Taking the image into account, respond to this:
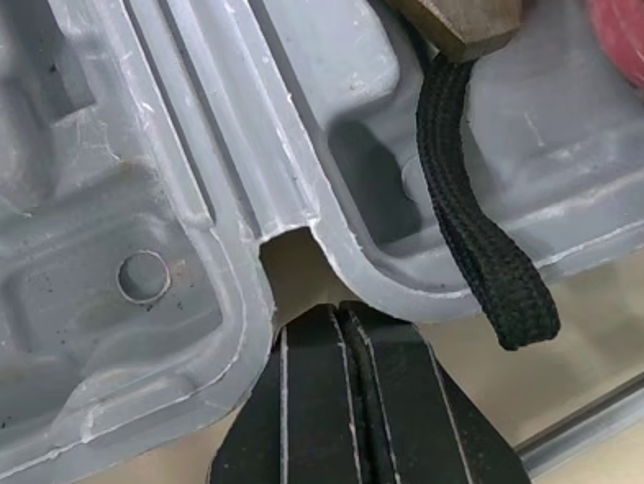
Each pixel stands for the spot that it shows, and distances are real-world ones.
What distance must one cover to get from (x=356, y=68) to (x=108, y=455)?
0.063m

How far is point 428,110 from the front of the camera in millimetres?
96

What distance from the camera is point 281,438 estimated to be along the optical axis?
0.209 feet

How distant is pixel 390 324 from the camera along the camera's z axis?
0.272ft

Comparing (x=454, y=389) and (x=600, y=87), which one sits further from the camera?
(x=600, y=87)

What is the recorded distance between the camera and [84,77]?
0.105m

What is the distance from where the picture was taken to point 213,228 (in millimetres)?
85

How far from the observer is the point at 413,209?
0.316ft

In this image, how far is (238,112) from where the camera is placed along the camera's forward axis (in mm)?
88

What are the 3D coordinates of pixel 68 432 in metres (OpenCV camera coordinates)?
(-0.034, 0.026, 0.083)

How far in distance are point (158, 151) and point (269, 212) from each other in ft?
0.056

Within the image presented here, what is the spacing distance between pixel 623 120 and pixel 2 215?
0.096m

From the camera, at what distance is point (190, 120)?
3.43 inches

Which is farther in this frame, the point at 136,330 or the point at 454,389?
the point at 136,330

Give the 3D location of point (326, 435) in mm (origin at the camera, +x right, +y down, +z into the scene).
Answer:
(0, 19, 63)

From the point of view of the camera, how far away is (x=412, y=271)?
3.37 inches

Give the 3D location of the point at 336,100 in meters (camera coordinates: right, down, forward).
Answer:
(0.002, -0.019, 0.090)

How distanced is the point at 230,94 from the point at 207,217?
0.017 m

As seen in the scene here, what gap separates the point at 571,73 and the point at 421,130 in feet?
0.081

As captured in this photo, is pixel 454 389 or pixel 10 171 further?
pixel 10 171

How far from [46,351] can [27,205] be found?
2.4 cm
